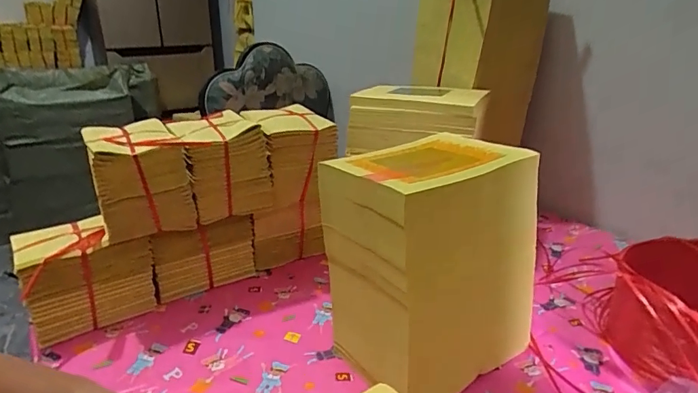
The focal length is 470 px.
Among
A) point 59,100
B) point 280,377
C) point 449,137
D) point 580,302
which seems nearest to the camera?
point 280,377

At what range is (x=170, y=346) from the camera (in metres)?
0.655

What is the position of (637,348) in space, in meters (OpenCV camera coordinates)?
(0.386, 0.203, 0.621)

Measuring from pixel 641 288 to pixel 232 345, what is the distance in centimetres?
54.6

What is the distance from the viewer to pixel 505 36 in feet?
3.017

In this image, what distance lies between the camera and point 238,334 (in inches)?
26.82

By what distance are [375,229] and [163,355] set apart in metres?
0.361

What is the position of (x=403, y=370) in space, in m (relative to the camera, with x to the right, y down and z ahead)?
(0.067, 0.213, 0.573)

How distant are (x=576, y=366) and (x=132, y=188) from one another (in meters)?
0.642

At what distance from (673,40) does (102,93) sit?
2051 millimetres

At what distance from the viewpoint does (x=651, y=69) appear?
1126mm

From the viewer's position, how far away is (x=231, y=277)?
79.5 centimetres

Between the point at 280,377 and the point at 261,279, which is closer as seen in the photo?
the point at 280,377

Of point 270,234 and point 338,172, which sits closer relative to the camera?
point 338,172

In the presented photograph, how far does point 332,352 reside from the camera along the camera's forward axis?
64.5 cm

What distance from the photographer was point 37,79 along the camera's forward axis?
2159 millimetres

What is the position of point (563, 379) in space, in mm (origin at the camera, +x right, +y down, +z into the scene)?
(278, 237, 604)

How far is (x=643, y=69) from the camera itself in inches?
44.82

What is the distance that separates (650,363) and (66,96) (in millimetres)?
2032

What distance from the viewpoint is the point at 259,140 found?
73.3cm

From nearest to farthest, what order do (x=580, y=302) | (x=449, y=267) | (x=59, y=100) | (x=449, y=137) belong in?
(x=449, y=267) < (x=449, y=137) < (x=580, y=302) < (x=59, y=100)

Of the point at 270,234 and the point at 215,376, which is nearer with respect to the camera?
the point at 215,376

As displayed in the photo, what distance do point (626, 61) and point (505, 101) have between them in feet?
1.086
